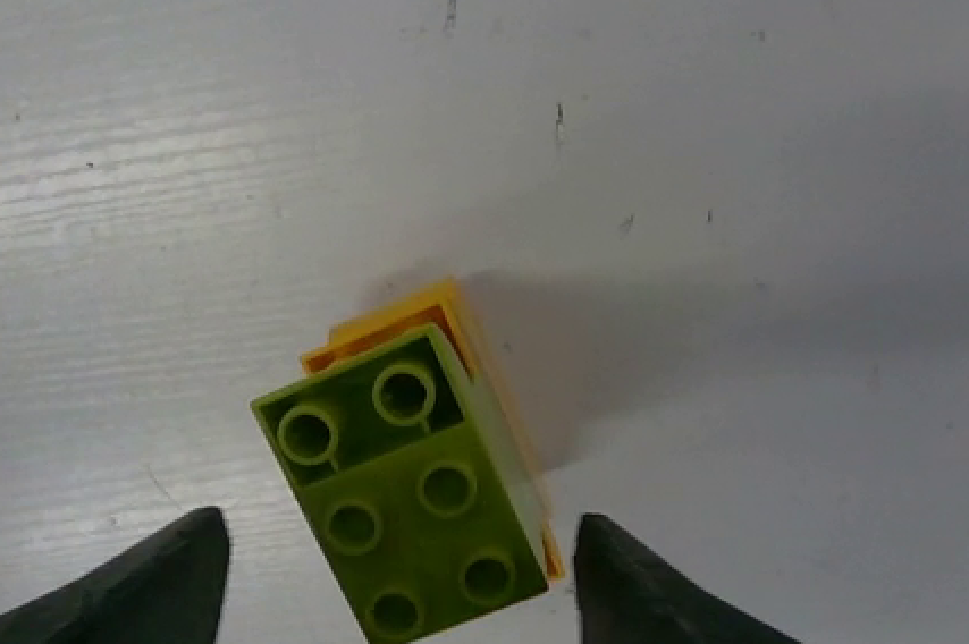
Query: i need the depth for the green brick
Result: 5.4 in
